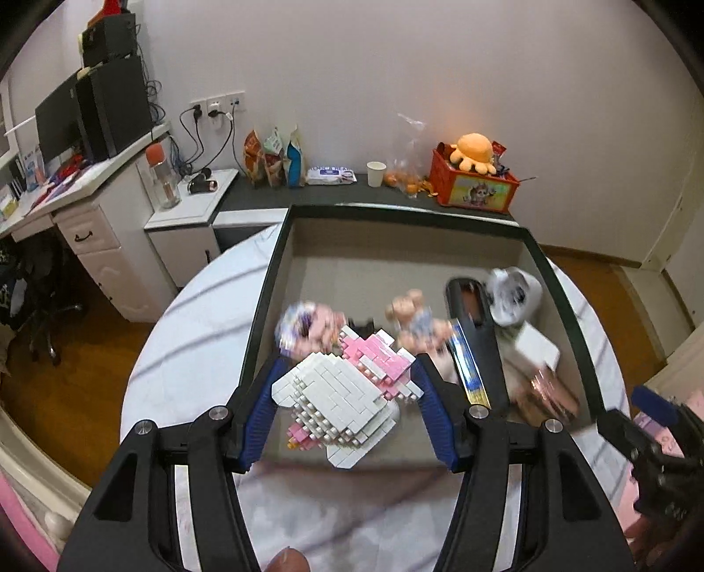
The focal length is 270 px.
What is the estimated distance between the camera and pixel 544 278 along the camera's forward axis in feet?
0.78

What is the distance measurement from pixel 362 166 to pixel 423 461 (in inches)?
43.57

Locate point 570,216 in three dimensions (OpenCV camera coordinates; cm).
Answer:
(139.8, -45.2, 120.5)

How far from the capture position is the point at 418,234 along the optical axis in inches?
11.21

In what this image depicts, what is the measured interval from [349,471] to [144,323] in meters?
1.30

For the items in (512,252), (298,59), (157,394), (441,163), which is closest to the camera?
(157,394)

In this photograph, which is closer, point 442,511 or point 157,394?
point 442,511

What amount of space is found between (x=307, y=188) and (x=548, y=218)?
1366 millimetres

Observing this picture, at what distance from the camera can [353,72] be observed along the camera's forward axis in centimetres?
75.6

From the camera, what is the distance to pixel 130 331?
99.9cm

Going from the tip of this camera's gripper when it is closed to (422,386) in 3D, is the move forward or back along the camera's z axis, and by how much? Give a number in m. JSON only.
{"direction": "back", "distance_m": 0.030}

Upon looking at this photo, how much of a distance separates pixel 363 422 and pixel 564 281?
36.7 centimetres

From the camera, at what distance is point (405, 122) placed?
817 millimetres

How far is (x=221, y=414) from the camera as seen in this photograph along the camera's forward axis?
0.07m

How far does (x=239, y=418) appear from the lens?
74 millimetres

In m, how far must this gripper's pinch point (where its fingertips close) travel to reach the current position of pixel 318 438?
0.04

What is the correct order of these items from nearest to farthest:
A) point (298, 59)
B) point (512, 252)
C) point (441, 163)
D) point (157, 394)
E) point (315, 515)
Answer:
point (315, 515) < point (157, 394) < point (512, 252) < point (298, 59) < point (441, 163)

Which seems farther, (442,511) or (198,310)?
(198,310)

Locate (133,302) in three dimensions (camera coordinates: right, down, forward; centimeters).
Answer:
(-91.1, 5.4, 90.0)

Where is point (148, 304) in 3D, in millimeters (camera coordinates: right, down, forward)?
(-831, 64, 922)

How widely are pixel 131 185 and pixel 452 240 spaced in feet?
3.33

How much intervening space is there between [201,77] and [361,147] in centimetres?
74.2

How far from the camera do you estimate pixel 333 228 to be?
0.928 feet

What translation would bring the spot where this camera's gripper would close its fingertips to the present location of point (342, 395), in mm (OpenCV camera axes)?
(-1, 7, -29)

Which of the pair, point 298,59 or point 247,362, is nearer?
point 247,362

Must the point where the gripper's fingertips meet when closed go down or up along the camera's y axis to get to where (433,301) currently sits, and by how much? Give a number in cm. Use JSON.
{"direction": "up", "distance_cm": 2.3}

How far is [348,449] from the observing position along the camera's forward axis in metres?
0.09
